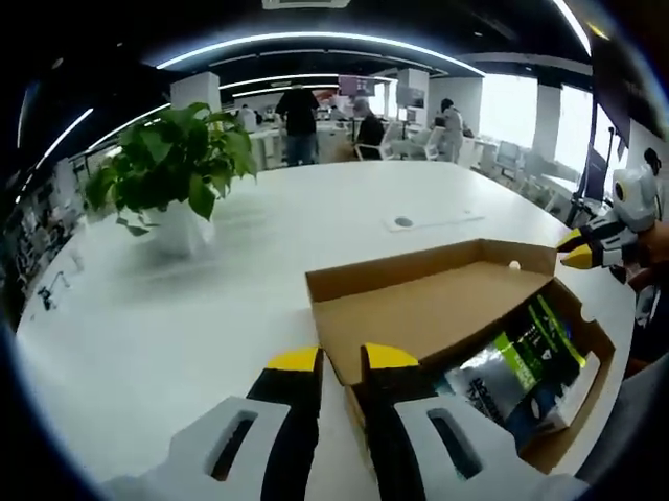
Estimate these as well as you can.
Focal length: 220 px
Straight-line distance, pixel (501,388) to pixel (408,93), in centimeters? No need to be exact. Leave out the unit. 397
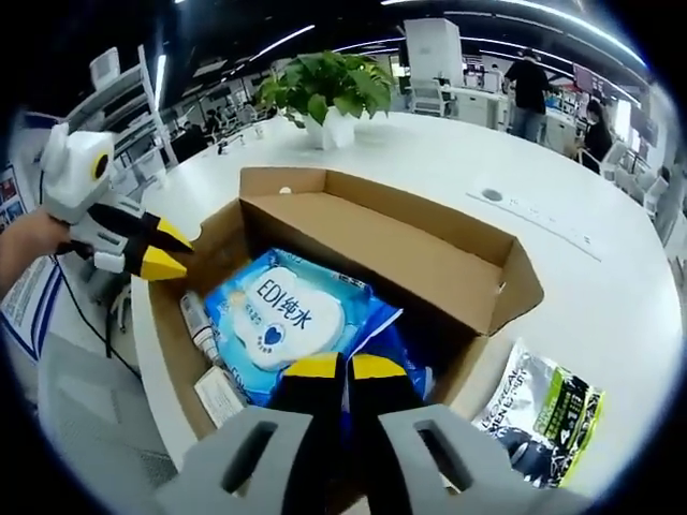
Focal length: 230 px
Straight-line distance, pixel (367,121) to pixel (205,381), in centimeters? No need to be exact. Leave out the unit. 95
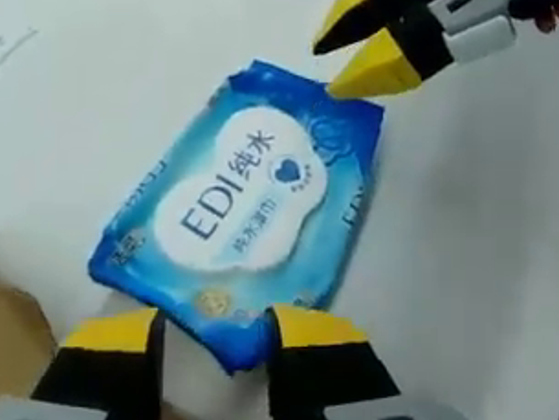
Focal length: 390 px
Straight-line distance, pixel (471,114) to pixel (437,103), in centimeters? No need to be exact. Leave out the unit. 4
